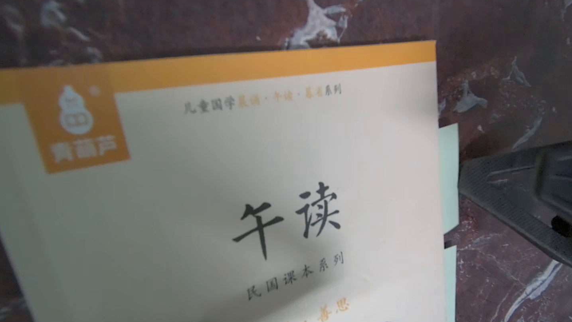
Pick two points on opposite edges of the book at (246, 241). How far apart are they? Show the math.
True size ≈ 17.2 cm
Edges: (8, 257), (442, 229)
Size in the image = √((442 − 8)² + (257 − 229)²) = 435 px
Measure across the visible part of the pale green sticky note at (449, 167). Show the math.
True size ≈ 5.4 cm
Edges: (448, 125), (451, 230)
Size in the image = √((451 − 448)² + (230 − 125)²) = 105 px
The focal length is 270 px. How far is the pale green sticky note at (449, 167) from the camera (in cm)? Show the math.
Depth = focal length × true size ÷ size in the image = 270 × 5.4 ÷ 105 = 13.9 cm
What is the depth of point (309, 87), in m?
0.101
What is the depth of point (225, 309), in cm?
9.9
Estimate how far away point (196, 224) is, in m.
0.091
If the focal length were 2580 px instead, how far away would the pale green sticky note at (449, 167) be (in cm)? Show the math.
Depth = focal length × true size ÷ size in the image = 2580 × 5.4 ÷ 105 = 132.7 cm
